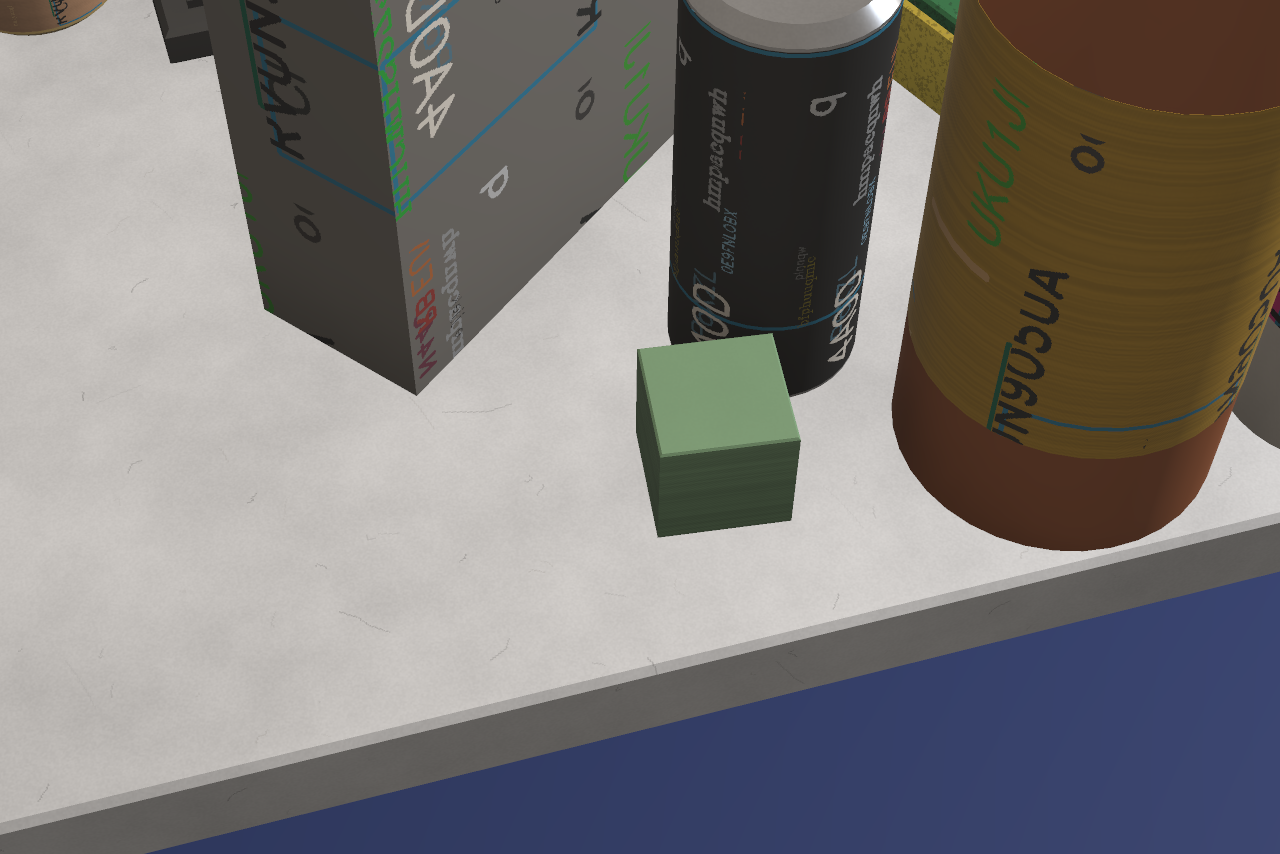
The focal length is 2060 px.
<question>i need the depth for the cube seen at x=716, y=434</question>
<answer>20.3 inches.</answer>
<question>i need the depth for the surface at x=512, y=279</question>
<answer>23.0 inches.</answer>
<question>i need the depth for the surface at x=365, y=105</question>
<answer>19.1 inches.</answer>
